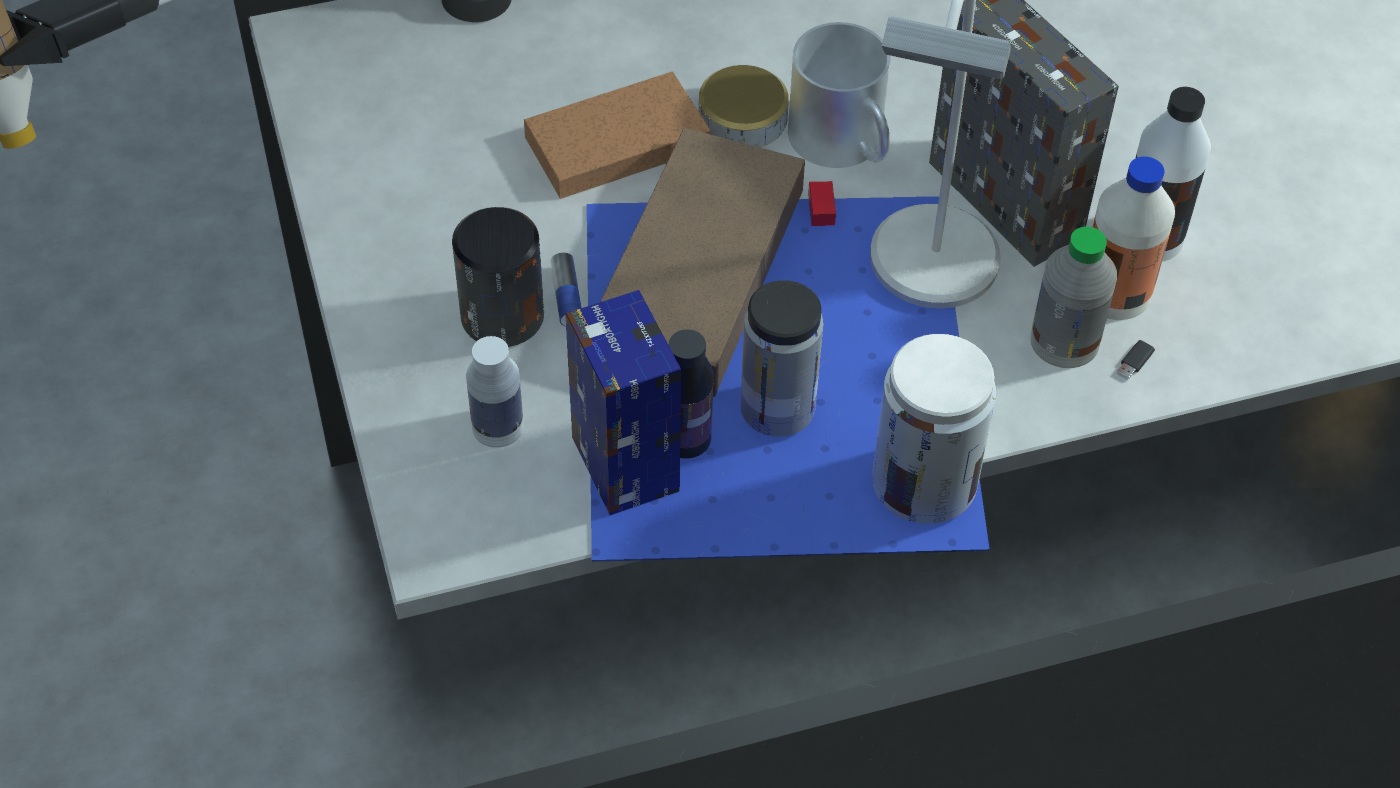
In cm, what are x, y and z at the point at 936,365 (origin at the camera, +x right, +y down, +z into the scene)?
(18.6, -2.2, 174.6)

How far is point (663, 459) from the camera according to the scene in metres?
1.808

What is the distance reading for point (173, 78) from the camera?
321.5 centimetres

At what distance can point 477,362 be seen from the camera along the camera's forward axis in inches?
71.11

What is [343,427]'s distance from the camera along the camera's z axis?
2753 mm

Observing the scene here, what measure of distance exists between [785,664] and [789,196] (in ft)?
2.694

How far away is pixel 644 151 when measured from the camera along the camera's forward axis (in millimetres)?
2055

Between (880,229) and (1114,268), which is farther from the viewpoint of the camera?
(880,229)

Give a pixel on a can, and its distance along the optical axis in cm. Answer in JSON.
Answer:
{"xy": [499, 275], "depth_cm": 186.5}

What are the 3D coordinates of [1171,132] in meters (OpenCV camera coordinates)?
(0.405, -0.225, 1.905)

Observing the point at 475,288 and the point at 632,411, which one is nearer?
the point at 632,411

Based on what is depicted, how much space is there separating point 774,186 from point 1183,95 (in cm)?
36.9

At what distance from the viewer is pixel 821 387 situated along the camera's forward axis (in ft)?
6.312

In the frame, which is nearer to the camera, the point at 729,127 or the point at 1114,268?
the point at 1114,268

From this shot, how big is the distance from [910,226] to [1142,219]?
0.226 m

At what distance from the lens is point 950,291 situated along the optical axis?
1.967m

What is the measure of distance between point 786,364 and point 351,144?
1.755 feet

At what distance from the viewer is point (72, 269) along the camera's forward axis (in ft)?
9.836

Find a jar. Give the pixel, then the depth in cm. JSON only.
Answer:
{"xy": [933, 428], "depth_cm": 173.1}
